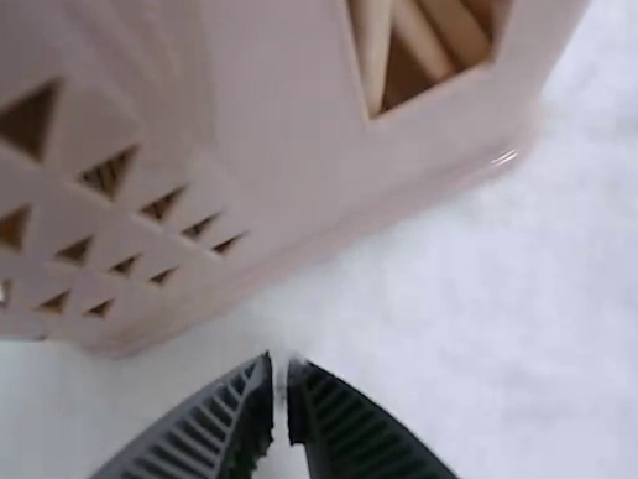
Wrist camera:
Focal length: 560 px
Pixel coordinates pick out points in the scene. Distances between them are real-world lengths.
Q: How far would I have to move to get from the spot at (266, 313) to the spot at (569, 414) in a straight line?
A: 83 mm.
Q: Estimate how far the spot at (555, 459) lies from the spot at (507, 348) in the physical scene.
A: 29 mm.
Q: Estimate how far the spot at (339, 473) lies from the spot at (383, 349) in the physical scene.
A: 66 mm.
Q: For this image, is the camera closer to the spot at (569, 414) or not, when compared with the spot at (339, 473)?
A: No.
Q: How far into the scene is the spot at (383, 349), counting from the camera?
A: 155 mm.
